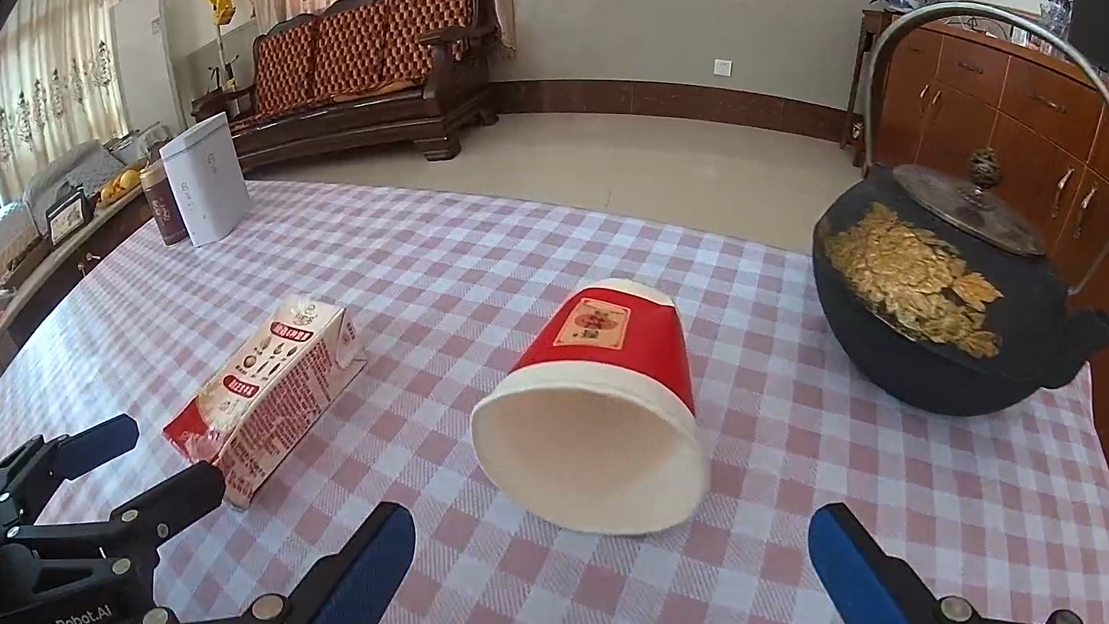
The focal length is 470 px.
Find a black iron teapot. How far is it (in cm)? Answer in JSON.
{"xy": [944, 295], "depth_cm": 14.6}
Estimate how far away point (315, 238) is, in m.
0.334
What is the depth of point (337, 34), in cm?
171.8
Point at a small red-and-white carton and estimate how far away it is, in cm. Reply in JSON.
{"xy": [268, 396], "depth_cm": 16.4}
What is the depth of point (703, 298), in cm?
26.2
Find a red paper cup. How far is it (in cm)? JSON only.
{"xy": [587, 434], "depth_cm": 14.0}
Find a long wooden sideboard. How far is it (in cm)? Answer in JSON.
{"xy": [960, 92], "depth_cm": 92.8}
